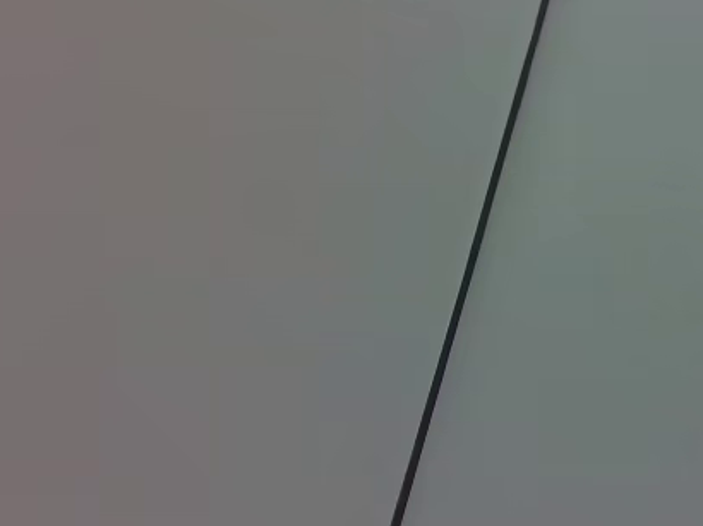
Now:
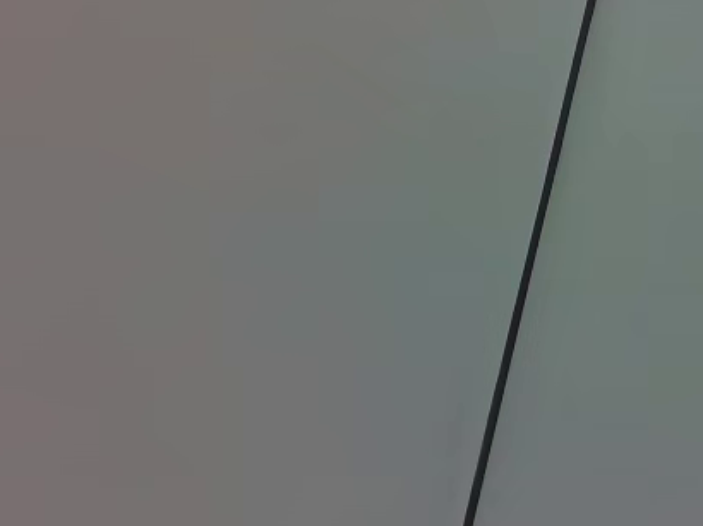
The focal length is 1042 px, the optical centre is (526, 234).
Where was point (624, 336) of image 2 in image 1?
[538, 423]
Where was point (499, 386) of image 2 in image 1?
[408, 472]
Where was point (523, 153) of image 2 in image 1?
[445, 233]
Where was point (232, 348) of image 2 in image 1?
[130, 426]
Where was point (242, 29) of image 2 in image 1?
[165, 98]
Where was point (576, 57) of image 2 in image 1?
[503, 139]
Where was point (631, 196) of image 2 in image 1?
[551, 280]
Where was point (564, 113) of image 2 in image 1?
[488, 195]
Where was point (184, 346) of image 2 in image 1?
[80, 423]
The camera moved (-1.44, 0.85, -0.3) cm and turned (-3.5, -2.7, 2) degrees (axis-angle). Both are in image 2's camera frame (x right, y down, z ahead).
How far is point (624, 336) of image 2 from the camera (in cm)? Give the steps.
In image 1: (538, 423)
Lens distortion: small
Without the rotation = (538, 423) rotated by (3.5, 2.7, -2) degrees = (592, 357)
Shift in x = 592 - 624 = -32 px
Pixels from centre = 592 - 526 = 66 px
Depth = (focal length * move right - pixels from centre * move ahead) / shift = (1042 * (-1.44) - 66 * (-0.3)) / (-32) = (-1500.48 - (-19.8)) / (-32) = -1480.68 / (-32) = 46.3 cm
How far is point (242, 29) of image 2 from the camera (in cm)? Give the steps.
In image 1: (165, 98)
Lens distortion: small
Without the rotation = (165, 98) rotated by (3.5, 2.7, -2) degrees = (210, 47)
Shift in x = 210 - 242 = -32 px
Pixels from centre = 210 - 526 = -316 px
Depth = (focal length * move right - pixels from centre * move ahead) / shift = (1042 * (-1.44) - (-316) * (-0.3)) / (-32) = (-1500.48 - 94.8) / (-32) = -1595.28 / (-32) = 49.9 cm
